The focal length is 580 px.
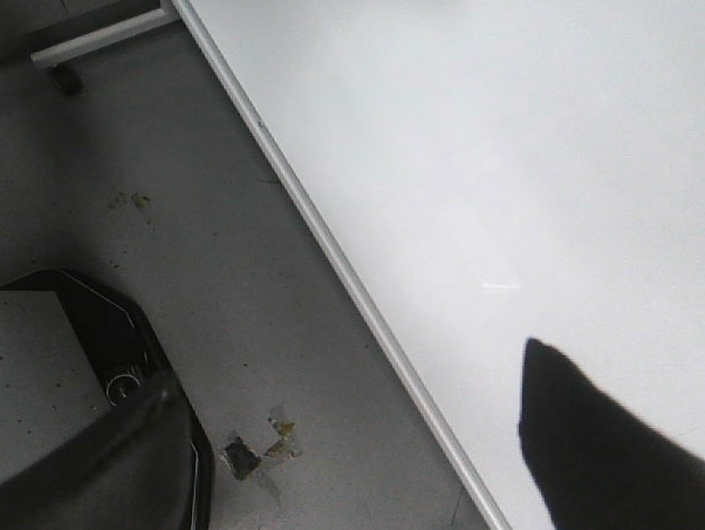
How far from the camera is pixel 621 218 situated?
329mm

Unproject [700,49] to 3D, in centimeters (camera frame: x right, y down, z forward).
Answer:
(17.2, -10.6, 28.6)

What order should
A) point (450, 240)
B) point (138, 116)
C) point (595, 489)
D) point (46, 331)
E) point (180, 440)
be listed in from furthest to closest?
point (138, 116), point (46, 331), point (450, 240), point (180, 440), point (595, 489)

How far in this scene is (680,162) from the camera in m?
0.30

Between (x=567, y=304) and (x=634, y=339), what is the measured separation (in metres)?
0.04

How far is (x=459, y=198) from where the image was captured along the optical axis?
0.39 m

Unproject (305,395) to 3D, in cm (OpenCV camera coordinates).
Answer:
(-9.0, 24.7, 109.7)

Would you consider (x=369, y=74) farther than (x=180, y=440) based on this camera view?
Yes

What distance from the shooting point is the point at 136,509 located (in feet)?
0.29

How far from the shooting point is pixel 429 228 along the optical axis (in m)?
0.41

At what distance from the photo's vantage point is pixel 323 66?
0.43m

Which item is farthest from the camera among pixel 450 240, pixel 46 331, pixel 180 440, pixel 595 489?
pixel 46 331

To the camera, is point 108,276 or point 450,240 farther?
point 108,276

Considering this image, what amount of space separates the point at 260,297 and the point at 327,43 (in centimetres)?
75.3

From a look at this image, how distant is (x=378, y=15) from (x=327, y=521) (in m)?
0.91

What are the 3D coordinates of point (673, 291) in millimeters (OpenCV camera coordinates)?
(176, 14, 321)

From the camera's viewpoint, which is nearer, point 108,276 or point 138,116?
point 108,276

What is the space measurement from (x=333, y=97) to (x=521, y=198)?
6.51 inches

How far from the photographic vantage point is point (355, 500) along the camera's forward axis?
1068mm

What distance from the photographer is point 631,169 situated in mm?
319

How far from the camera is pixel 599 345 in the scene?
14.01 inches

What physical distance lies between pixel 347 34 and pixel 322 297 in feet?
2.53

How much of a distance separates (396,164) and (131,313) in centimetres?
73.2
